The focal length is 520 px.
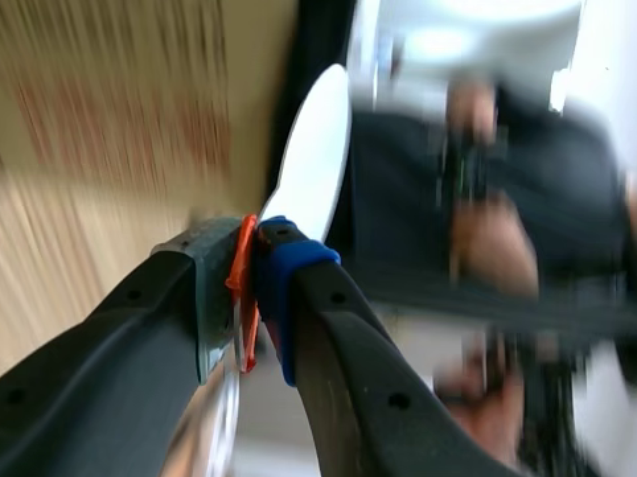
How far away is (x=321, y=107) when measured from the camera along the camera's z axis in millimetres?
148

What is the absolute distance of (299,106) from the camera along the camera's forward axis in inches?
5.47

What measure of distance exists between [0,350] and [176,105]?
12.6 cm

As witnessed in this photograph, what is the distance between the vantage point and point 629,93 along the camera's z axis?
2365mm

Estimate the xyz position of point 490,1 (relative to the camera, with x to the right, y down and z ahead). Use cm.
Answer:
(82.6, -113.6, 246.0)

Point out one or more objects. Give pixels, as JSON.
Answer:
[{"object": "white disc", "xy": [311, 155]}]

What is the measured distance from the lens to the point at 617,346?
0.822m

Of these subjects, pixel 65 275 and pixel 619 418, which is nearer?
pixel 65 275

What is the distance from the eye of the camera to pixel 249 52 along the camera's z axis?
0.129 meters

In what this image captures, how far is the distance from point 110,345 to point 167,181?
0.106 metres

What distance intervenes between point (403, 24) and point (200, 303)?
2.743 meters

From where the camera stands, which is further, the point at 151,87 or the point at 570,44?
the point at 570,44

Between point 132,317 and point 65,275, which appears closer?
point 132,317

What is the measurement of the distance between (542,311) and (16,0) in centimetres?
80.0

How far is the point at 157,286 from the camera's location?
83mm

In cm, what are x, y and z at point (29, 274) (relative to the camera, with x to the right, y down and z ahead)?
(-11.8, 1.5, 20.7)

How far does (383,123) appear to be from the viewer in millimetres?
991

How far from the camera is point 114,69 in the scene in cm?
14.1
